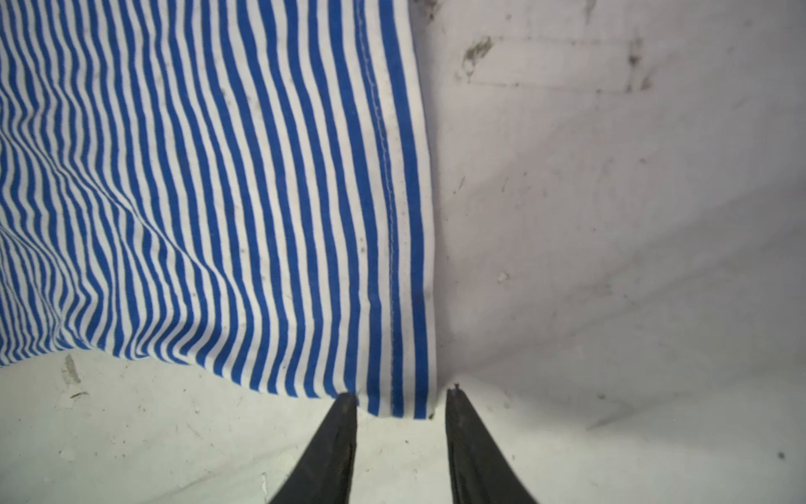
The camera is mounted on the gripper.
(1) Is the striped cloth near x=216, y=223 on the gripper's line, within 2 in?
[A] No [B] Yes
Solution: A
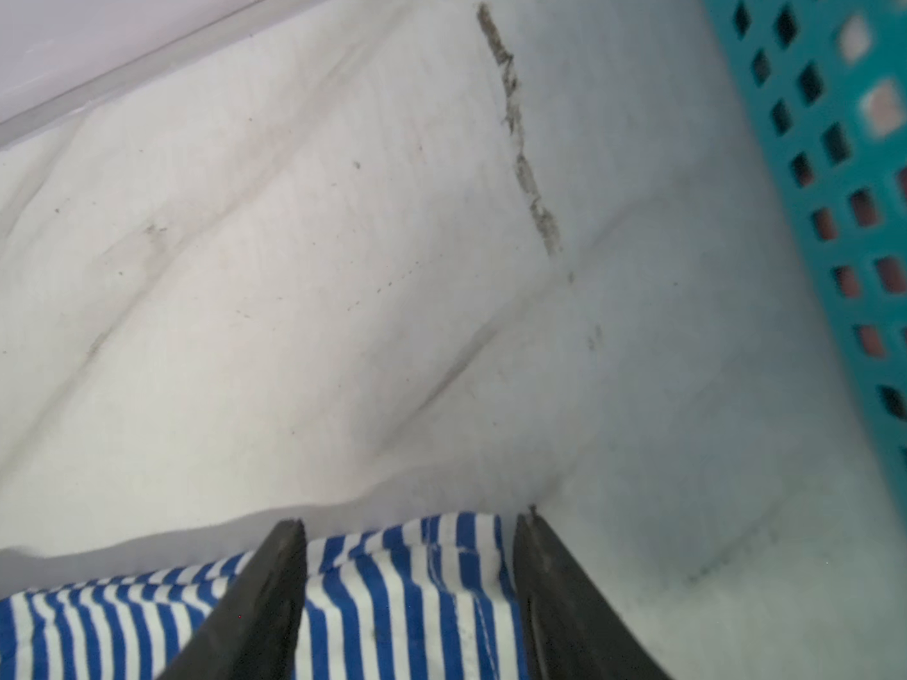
(2) Is the striped cloth near x=410, y=616 on the gripper's line, within 2 in?
[A] No [B] Yes
Solution: B
